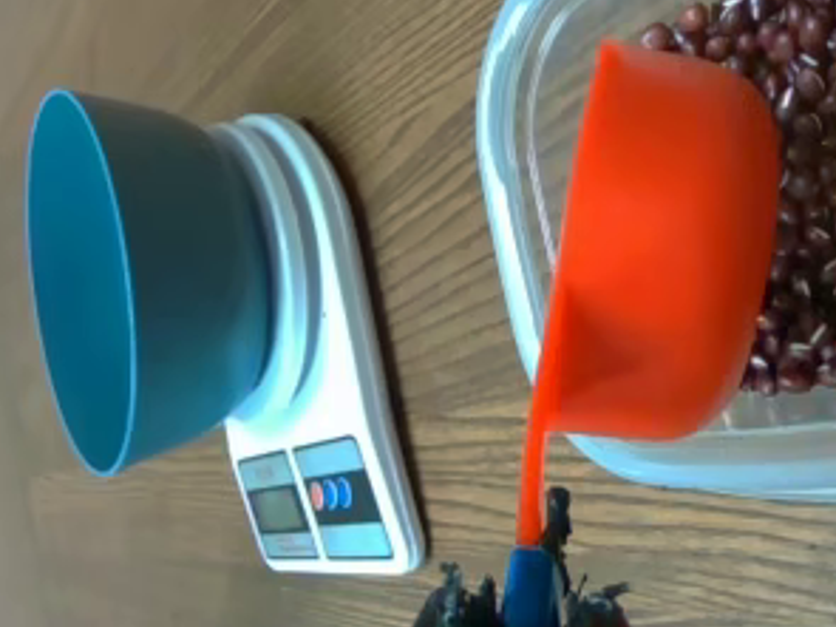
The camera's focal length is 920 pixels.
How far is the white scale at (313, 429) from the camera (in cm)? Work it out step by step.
True size: about 21.1 cm
Edges: (244, 117), (343, 572)
Size in pixels = sqrt((343 - 244)^2 + (572 - 117)^2) = 466 px
Distance = focal length * true size / size in pixels = 920 * 21.1 / 466 = 41.7 cm
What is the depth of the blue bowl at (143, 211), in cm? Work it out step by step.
True size: about 13.8 cm
Edges: (128, 105), (171, 446)
Size in pixels = sqrt((171 - 128)^2 + (446 - 105)^2) = 344 px
Distance = focal length * true size / size in pixels = 920 * 13.8 / 344 = 36.9 cm
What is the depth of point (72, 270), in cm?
46.2
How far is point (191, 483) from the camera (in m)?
0.618
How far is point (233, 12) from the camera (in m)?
0.494
